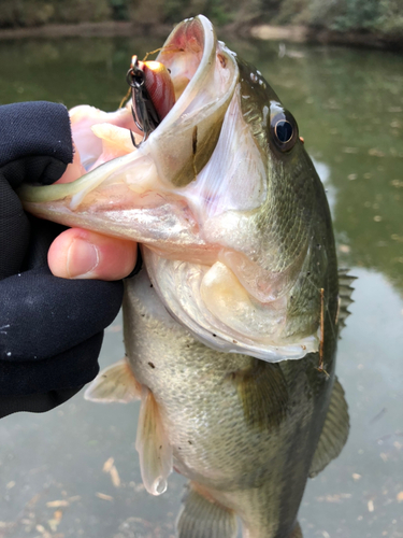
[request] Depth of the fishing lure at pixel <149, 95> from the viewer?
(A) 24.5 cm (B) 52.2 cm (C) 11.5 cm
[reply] (A)
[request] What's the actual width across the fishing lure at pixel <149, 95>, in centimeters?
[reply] 1.8 cm
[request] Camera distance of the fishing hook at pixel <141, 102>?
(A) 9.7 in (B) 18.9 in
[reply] (A)
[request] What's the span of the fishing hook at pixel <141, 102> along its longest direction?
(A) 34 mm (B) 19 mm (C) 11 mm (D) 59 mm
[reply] (A)
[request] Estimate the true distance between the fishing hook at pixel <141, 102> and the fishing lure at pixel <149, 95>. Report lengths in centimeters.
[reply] 0.5 cm
